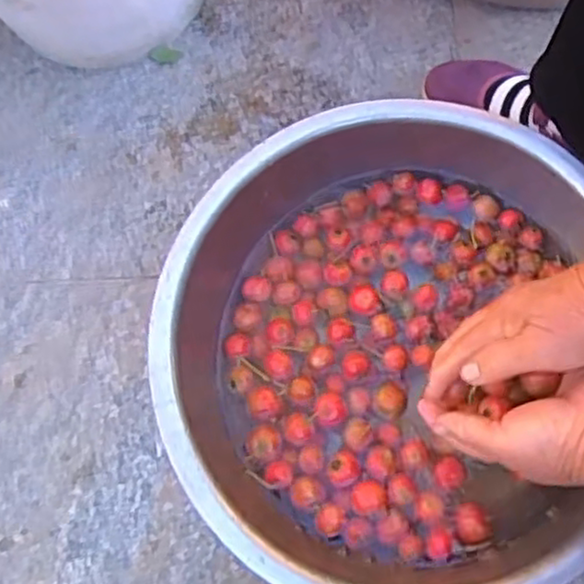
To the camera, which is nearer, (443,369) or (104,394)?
(443,369)

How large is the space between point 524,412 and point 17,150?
58.2cm

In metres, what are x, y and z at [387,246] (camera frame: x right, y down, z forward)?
(0.087, -0.043, 0.628)

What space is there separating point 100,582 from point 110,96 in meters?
0.466

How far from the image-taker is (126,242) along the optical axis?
2.346 ft

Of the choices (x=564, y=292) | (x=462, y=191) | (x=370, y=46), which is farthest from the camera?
(x=370, y=46)

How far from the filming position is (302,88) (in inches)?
29.18

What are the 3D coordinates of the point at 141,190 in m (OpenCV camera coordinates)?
(-0.149, -0.107, 0.730)

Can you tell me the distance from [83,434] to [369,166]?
13.56 inches

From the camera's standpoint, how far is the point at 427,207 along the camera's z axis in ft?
2.081

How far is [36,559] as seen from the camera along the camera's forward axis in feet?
2.125

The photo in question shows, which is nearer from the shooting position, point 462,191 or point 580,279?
point 580,279

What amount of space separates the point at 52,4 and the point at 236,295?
31.7 centimetres

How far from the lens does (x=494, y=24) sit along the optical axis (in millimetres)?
742

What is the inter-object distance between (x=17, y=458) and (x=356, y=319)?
0.317 m

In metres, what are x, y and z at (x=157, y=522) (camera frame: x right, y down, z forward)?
(-0.108, 0.187, 0.643)

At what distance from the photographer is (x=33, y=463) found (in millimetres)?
670

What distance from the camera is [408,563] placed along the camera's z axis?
0.543m

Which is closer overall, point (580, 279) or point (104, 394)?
point (580, 279)

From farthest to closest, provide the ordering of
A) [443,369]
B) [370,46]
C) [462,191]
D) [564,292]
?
[370,46], [462,191], [443,369], [564,292]

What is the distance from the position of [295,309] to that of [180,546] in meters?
0.213

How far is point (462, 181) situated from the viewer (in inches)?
24.83

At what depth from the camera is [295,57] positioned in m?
0.760
